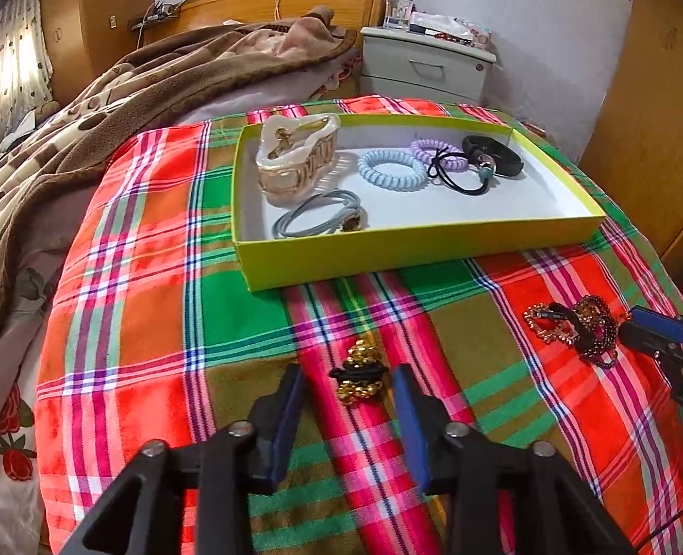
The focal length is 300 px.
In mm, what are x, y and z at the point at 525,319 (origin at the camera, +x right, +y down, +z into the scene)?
(105, 22, 146)

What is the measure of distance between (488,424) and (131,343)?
0.586 feet

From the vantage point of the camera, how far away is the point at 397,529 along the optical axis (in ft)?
0.27

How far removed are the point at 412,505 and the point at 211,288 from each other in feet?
0.47

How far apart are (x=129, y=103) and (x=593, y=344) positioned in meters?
0.63

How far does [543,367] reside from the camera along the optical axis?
0.420 ft

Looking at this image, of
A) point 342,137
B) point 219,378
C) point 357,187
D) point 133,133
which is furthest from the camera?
point 133,133

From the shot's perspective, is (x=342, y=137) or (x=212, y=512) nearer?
(x=212, y=512)

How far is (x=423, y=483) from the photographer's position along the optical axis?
62mm

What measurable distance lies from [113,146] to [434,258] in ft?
1.52

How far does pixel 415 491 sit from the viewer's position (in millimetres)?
94

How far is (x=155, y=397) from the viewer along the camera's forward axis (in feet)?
0.35

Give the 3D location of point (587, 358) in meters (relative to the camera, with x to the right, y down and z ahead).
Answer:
(0.149, 0.046, 0.131)

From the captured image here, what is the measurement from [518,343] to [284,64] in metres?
0.65

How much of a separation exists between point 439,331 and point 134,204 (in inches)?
9.35

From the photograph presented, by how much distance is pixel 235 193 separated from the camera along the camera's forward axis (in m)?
0.16

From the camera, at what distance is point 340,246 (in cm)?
13.6

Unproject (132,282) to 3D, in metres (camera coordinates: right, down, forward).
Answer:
(-0.126, 0.001, 0.149)

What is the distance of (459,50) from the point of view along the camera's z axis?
62.4 centimetres

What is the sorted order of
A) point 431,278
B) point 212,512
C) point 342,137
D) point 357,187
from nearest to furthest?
point 212,512
point 431,278
point 357,187
point 342,137

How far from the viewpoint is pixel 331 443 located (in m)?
0.11

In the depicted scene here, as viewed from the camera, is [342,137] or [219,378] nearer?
[219,378]

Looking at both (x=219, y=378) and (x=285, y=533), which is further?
(x=219, y=378)
